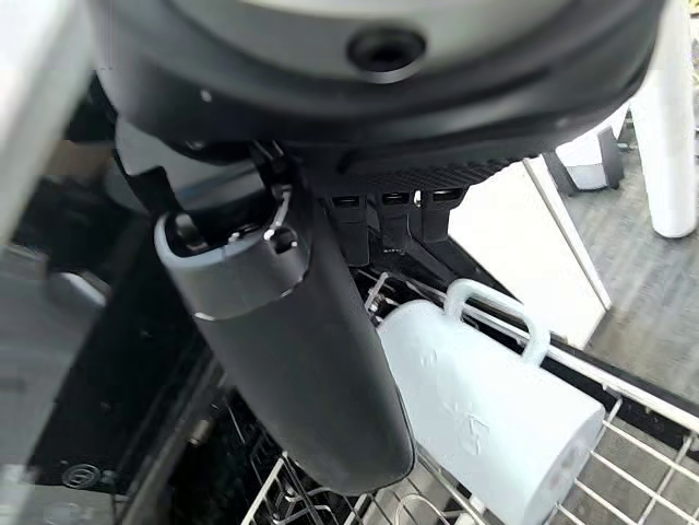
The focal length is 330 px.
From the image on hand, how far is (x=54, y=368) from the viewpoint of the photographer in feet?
0.463

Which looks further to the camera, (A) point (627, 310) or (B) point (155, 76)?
(A) point (627, 310)

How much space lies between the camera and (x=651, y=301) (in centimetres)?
53.6

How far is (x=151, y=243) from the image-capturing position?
0.482ft

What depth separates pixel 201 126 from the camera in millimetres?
49

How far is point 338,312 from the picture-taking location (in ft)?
0.218

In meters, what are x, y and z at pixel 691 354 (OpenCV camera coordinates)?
(0.506, 0.120, 0.481)

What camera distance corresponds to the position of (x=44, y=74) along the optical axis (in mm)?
95

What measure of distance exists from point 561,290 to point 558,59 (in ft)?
1.521

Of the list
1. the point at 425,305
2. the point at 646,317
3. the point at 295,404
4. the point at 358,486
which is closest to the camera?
the point at 295,404

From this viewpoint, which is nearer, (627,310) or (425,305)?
(425,305)

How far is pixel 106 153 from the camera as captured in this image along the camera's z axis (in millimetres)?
125

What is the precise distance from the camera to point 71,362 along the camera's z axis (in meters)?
0.145

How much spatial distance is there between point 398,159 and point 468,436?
0.523 feet

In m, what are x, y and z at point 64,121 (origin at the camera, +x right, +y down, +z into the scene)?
(-0.096, -0.051, 0.109)

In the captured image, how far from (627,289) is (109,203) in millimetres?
719

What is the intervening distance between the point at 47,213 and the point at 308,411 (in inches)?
4.91

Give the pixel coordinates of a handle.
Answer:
(497,307)
